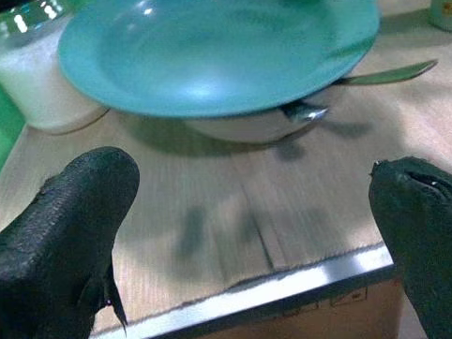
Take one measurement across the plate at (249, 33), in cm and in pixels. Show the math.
Real size ≈ 21.0 cm
Edge pixels: (59, 54), (378, 19)
Size in the image = √((378 - 59)² + (54 - 19)²) = 321 px
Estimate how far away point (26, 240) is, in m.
0.062
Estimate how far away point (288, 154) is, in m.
0.274
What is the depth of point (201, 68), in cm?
28.6
